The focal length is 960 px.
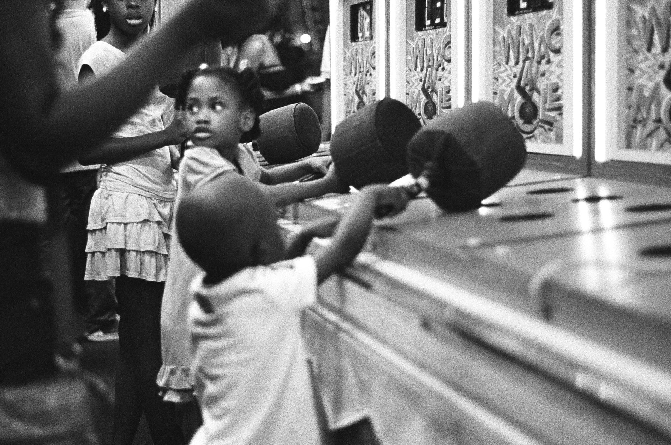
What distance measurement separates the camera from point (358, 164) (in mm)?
1993

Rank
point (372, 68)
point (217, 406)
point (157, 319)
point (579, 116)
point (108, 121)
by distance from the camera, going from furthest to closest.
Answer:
1. point (372, 68)
2. point (157, 319)
3. point (579, 116)
4. point (217, 406)
5. point (108, 121)

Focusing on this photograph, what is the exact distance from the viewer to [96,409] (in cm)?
84

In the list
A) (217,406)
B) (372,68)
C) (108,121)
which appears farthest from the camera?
(372,68)

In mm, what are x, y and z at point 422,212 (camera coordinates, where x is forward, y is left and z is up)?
(1747, -158, 17)

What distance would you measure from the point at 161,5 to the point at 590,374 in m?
2.96

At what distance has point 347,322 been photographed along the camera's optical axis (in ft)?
5.71

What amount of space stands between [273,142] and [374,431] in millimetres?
1069

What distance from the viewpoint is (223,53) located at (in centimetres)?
475

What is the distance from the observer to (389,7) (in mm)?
2800

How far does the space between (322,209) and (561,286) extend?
3.36 ft

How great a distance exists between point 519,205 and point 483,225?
0.19 metres

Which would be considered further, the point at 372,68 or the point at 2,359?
the point at 372,68

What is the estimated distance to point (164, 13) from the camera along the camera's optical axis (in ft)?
11.8

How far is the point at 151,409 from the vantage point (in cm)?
241

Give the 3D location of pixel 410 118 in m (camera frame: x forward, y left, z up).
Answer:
(2.02, -0.16, 0.22)

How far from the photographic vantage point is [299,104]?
2493 mm

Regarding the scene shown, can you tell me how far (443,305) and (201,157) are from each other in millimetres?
693

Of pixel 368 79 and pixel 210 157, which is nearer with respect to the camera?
pixel 210 157

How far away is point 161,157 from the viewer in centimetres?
242

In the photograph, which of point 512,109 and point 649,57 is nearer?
point 649,57

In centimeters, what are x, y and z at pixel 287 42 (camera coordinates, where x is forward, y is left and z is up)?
(445, 22, 84)

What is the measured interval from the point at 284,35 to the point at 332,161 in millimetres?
2351
